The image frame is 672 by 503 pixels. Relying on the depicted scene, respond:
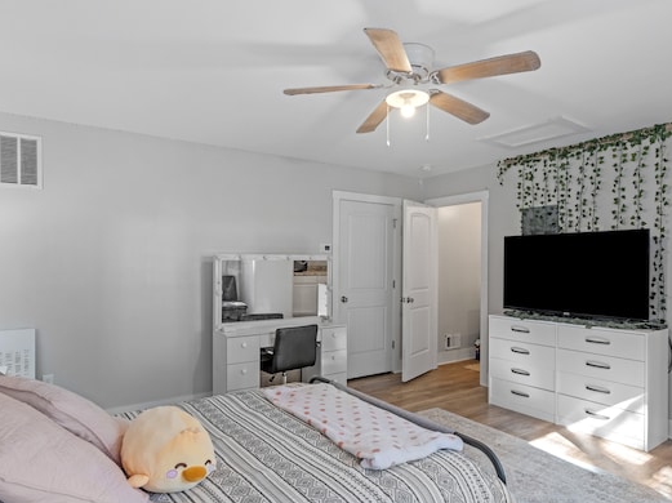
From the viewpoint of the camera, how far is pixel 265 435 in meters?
1.80

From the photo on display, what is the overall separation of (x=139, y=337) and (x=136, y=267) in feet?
1.99

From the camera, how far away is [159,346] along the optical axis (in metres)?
3.89

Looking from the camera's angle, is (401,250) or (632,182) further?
(401,250)

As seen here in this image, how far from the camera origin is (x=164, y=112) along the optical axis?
3.30 m

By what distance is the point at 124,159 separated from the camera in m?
3.75

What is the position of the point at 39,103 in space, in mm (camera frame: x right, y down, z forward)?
(-2069, -1027, 3087)

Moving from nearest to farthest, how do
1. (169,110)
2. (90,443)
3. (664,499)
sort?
(90,443)
(664,499)
(169,110)

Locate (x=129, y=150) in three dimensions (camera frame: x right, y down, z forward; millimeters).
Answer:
(-1760, -859, 3779)

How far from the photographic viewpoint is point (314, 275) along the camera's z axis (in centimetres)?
462

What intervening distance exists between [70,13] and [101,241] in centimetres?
206

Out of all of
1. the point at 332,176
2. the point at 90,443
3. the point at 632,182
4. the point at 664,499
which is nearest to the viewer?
the point at 90,443

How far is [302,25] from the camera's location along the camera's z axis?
2130mm

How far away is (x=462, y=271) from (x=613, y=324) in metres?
2.82

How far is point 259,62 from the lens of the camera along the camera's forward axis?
250 cm

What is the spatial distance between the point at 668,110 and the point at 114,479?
3.98 meters

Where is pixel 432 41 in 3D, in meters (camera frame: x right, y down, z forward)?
(0.48, -1.05, 2.28)

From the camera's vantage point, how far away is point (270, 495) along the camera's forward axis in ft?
4.35

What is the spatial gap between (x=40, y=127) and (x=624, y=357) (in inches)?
189

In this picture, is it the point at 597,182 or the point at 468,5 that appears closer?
the point at 468,5

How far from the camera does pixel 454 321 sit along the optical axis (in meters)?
6.26

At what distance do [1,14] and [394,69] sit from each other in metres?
1.79

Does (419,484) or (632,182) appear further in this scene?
(632,182)
